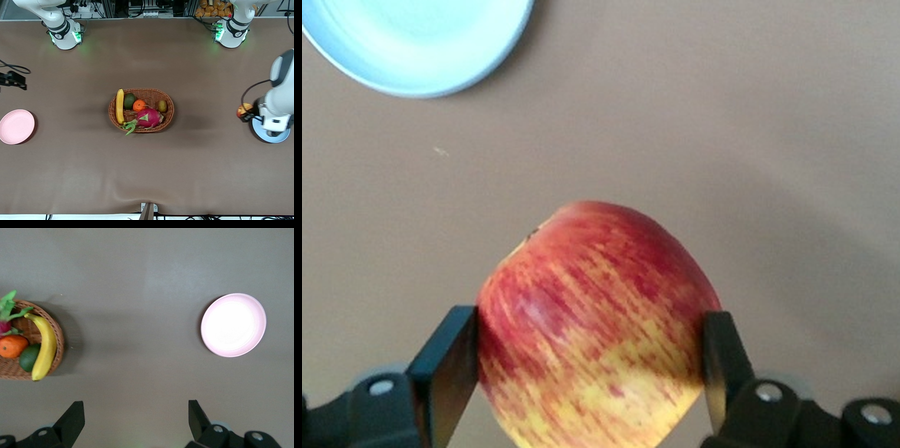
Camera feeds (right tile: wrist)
1. How wide is the apple at (594, 354) where the fingers would close on it?
About 2.6 inches
